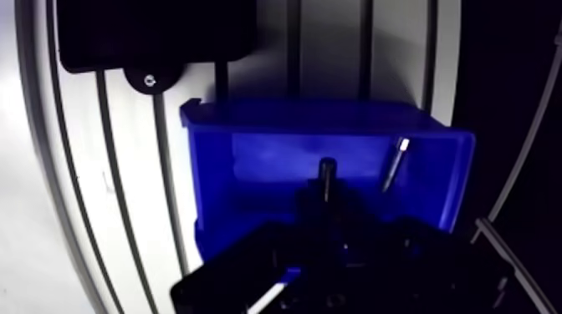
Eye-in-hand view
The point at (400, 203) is 15 millimetres above the table.
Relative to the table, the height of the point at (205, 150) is 33 millimetres.
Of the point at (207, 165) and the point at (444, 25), the point at (207, 165) is higher.
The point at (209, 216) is 31 millimetres above the table.
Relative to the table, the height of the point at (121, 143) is 0 millimetres.
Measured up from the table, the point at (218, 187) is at 20 millimetres.
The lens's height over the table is 222 millimetres.
